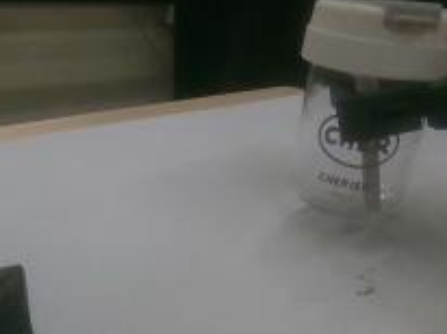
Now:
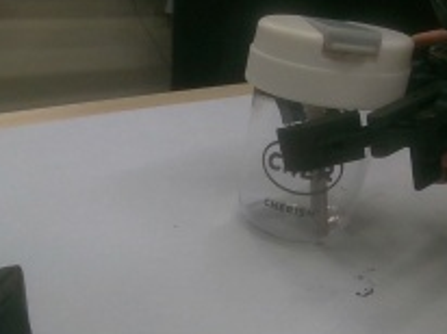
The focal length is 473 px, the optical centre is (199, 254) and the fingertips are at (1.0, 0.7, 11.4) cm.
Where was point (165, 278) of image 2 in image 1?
[173, 278]
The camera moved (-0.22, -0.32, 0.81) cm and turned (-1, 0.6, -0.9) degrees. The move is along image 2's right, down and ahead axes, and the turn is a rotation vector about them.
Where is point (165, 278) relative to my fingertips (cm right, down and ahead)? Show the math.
Same point in image 1: (173, 278)
Lens distortion: small
With the camera's turn undone = (173, 278) rotated by (1, -0.6, 0.9) degrees = (168, 269)
Shift in y = 269 - 278 = -9 px, too small to triangulate
Depth ≈ 24.2 cm
Right of the camera = (x - centre x) · depth / focal length = (165 - 199) · 24.2 / 473 = -1.7 cm
Down from the camera = (y - centre y) · depth / focal length = (278 - 254) · 24.2 / 473 = 1.2 cm
From the fingertips = (right, down, depth) - fingertips = (-1.7, 1.2, 24.2) - (1.0, 0.7, 11.4) = (-2.7, 0.5, 12.8) cm
Would closing now pinch that exact spot? no
